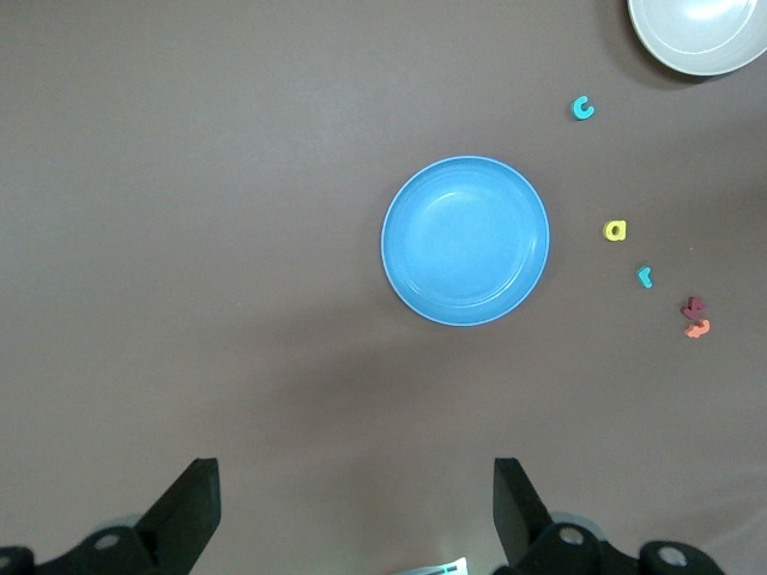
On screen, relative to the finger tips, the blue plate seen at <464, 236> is higher.
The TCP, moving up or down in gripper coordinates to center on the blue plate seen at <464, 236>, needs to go 9.5 cm up.
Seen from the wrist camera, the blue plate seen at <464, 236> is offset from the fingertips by 10.2 cm right.
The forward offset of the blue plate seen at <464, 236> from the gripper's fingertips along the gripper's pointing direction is 40.0 cm.
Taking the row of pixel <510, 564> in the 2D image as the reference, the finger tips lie above it.
